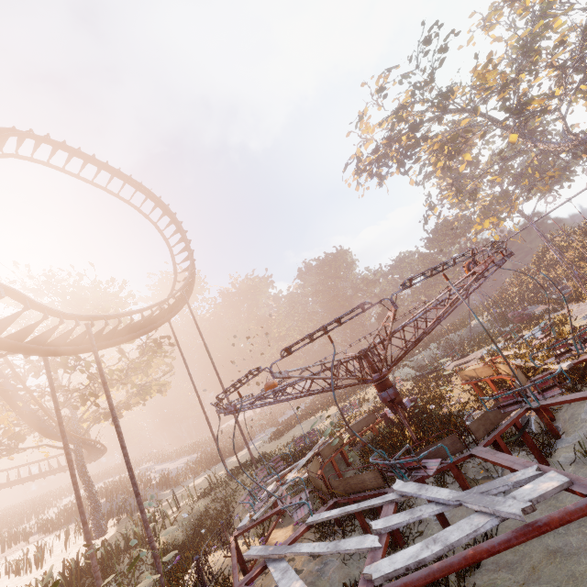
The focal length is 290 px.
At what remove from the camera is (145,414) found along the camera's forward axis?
7950cm

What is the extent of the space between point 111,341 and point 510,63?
42297 millimetres

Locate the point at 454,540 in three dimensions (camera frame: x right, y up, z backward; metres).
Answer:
(2.06, -3.17, -3.76)

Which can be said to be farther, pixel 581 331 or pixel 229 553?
pixel 229 553

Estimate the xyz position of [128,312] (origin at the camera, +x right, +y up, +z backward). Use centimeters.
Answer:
(-805, -92, -1434)

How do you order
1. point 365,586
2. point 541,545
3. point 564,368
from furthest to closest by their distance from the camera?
1. point 564,368
2. point 541,545
3. point 365,586

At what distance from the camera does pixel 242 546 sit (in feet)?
33.1

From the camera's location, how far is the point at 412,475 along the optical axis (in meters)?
4.61

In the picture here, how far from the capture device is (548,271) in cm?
3253

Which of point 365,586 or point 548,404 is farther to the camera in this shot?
point 548,404

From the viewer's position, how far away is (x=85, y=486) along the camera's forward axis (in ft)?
67.4

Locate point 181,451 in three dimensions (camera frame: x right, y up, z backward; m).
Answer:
(-17.07, -24.04, -44.59)

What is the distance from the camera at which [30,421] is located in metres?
18.2

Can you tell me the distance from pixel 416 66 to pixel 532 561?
3281cm

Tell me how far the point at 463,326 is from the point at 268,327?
4452 centimetres

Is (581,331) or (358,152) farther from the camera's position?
(358,152)

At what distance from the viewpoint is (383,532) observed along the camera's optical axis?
15.6ft

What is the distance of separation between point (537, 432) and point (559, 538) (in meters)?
3.34

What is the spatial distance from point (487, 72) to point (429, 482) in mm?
35921

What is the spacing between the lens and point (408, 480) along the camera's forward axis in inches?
184

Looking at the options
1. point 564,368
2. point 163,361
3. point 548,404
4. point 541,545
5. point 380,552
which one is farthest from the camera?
point 163,361

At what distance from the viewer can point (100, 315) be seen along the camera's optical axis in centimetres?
1252

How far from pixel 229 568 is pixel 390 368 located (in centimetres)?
788
